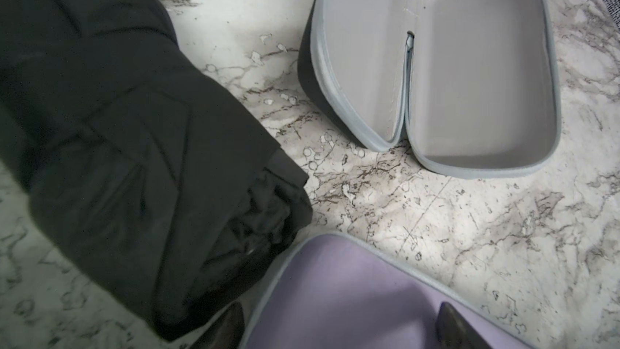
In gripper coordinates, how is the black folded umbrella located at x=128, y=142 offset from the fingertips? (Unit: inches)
2.4 inches left; 2.5 inches up; 0.3 inches forward
